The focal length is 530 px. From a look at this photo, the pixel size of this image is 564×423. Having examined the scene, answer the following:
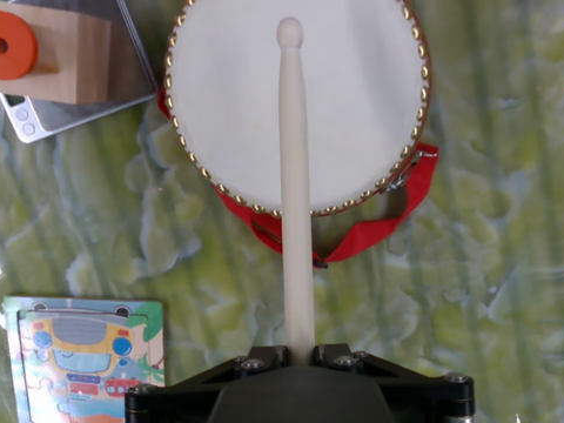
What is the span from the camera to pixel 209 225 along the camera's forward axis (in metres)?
0.47

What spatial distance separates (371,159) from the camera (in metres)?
0.34

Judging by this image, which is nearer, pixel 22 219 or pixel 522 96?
pixel 522 96

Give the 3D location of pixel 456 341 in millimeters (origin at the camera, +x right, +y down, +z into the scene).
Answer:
(162, 121, 487)

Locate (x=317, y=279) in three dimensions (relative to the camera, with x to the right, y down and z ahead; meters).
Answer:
(0.033, 0.062, 0.482)

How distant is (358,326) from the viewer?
491mm

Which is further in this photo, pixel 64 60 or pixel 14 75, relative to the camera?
pixel 64 60

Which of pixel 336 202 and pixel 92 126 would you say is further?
pixel 92 126

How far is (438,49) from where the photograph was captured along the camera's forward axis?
1.391 ft

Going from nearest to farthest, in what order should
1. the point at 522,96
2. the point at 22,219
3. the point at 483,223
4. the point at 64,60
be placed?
the point at 64,60, the point at 522,96, the point at 483,223, the point at 22,219

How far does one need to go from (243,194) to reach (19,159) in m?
0.24

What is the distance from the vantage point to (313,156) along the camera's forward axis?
33.9cm

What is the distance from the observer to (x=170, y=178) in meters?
0.47

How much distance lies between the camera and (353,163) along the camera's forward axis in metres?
0.34

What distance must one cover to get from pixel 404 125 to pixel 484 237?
0.590ft

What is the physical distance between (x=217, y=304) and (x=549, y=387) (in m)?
0.32

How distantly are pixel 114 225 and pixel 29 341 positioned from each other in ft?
0.48

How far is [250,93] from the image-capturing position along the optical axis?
0.33m

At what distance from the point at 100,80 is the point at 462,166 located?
300mm

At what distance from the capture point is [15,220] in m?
0.49

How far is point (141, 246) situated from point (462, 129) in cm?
29.8

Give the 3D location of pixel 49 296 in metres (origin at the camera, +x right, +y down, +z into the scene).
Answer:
(-0.216, 0.079, 0.505)

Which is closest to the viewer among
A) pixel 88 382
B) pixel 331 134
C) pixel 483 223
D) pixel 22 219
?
pixel 331 134
